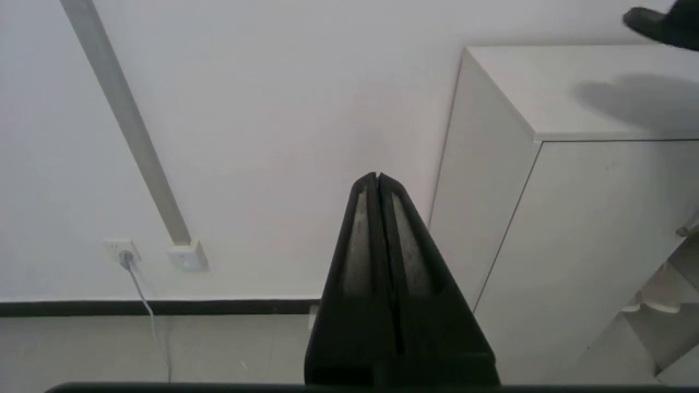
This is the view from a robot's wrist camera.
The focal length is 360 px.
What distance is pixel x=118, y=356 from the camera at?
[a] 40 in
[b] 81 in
[a] 40 in
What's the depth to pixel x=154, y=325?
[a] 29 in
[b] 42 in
[b] 42 in
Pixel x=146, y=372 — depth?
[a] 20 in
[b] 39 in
[b] 39 in
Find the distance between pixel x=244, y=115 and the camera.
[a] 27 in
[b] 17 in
[a] 27 in
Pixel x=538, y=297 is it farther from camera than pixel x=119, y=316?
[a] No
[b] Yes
[a] No
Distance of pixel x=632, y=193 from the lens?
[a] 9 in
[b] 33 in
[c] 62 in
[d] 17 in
[d] 17 in
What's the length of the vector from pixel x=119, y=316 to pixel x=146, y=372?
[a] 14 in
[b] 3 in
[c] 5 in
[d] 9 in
[d] 9 in
